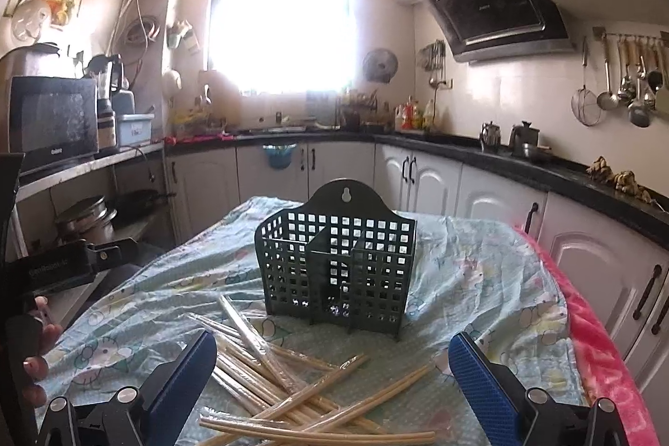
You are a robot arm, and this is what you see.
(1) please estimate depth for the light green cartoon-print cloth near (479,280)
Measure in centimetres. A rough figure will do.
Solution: 43
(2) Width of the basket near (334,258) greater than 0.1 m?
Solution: Yes
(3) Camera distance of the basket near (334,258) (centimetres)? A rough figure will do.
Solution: 30
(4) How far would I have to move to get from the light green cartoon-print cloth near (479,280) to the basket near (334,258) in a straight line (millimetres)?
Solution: 276
